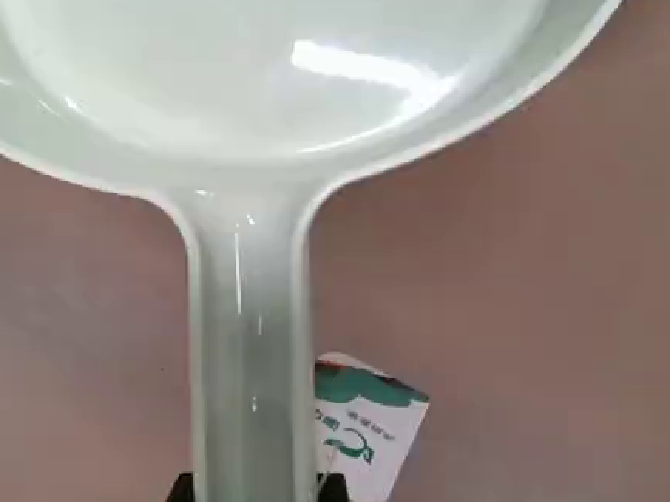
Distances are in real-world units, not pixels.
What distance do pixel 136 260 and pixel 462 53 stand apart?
0.39 m

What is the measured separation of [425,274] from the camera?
0.43 m

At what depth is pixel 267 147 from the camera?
0.651 ft

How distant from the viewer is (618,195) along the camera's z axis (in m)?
0.38

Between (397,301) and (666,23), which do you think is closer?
(666,23)

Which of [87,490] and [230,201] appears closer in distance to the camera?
[230,201]

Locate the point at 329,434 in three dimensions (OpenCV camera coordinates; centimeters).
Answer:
(-0.5, 15.6, 50.0)

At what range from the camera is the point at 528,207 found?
395 millimetres

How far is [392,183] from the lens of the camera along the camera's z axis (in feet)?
1.38

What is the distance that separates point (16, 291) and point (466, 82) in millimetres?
542

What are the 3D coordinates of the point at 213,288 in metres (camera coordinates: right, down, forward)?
(-0.030, 0.009, 0.144)

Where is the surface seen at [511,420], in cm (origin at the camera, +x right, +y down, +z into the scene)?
(13.0, 12.6, 44.1)

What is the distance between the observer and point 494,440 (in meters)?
0.45

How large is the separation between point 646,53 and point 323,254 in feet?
0.78

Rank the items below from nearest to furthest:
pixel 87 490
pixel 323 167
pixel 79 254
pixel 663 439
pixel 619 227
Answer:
1. pixel 323 167
2. pixel 619 227
3. pixel 663 439
4. pixel 79 254
5. pixel 87 490

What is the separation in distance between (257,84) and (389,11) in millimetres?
49

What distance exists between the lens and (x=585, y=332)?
1.332 feet

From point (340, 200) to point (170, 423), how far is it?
0.29 m

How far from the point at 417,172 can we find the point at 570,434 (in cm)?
21.7

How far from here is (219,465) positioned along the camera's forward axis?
0.14 meters

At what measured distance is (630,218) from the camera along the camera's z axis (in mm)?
377

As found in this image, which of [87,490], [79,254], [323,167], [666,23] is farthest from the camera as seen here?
[87,490]
